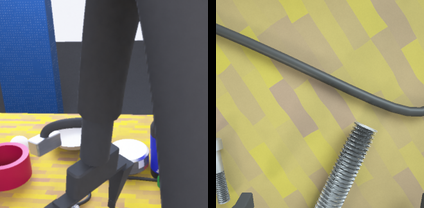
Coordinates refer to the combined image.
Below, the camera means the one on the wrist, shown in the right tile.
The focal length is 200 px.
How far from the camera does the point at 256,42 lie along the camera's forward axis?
12.6 centimetres

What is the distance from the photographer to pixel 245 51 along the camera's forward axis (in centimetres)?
13.2

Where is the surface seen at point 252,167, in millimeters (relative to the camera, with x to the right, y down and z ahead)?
(-47, 45, 133)

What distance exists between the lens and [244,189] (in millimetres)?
133

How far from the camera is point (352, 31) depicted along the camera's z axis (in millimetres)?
133

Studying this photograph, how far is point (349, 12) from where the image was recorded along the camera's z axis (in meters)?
0.133

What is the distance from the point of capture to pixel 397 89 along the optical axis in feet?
0.438

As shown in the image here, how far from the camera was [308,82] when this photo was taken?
13.3 cm

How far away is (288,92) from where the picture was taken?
13.3 cm

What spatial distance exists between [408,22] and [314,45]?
0.062 m

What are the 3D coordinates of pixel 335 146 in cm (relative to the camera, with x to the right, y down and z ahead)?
(1.1, 3.0, 13.3)

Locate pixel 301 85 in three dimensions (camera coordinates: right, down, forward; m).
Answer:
(-0.013, -0.012, 0.133)

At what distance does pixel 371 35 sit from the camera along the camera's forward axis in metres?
0.133
